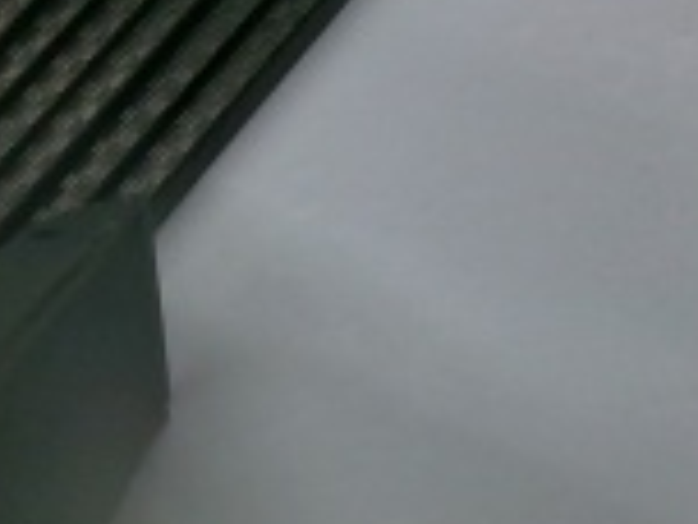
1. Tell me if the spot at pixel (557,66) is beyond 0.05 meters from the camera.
Yes
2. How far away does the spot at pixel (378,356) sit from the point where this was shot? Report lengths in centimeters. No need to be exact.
Roughly 11 centimeters
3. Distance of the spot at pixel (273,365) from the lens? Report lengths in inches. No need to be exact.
Roughly 4 inches
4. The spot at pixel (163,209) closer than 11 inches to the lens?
Yes
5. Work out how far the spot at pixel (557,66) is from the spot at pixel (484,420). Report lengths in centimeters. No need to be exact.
Roughly 4 centimeters
